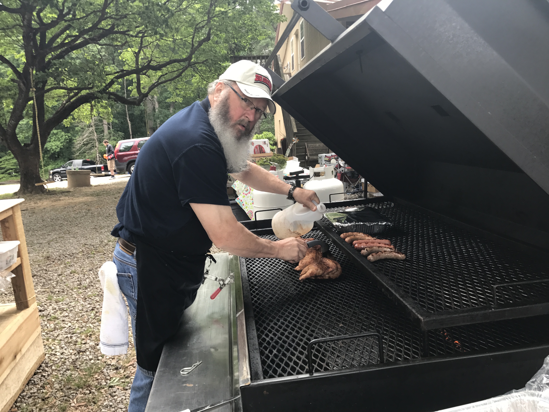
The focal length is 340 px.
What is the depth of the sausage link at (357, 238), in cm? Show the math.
Endpoints: (346, 241), (370, 235)
Real size ≈ 16.3 cm
Size in the image = sqrt((370 - 346)^2 + (241 - 235)^2) = 25 px
Depth = focal length * real size / size in the image = 340 * 16.3 / 25 = 221.7 cm
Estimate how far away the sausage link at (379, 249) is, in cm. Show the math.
Endpoints: (361, 254), (393, 247)
Real size ≈ 19.4 cm
Size in the image = sqrt((393 - 361)^2 + (254 - 247)^2) = 33 px
Depth = focal length * real size / size in the image = 340 * 19.4 / 33 = 199.9 cm
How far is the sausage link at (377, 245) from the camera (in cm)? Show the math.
Endpoints: (354, 247), (393, 245)
Real size ≈ 23.8 cm
Size in the image = sqrt((393 - 354)^2 + (247 - 245)^2) = 39 px
Depth = focal length * real size / size in the image = 340 * 23.8 / 39 = 207.5 cm
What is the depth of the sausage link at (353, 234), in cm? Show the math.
Endpoints: (341, 237), (362, 233)
Real size ≈ 14.9 cm
Size in the image = sqrt((362 - 341)^2 + (237 - 233)^2) = 21 px
Depth = focal length * real size / size in the image = 340 * 14.9 / 21 = 241.2 cm
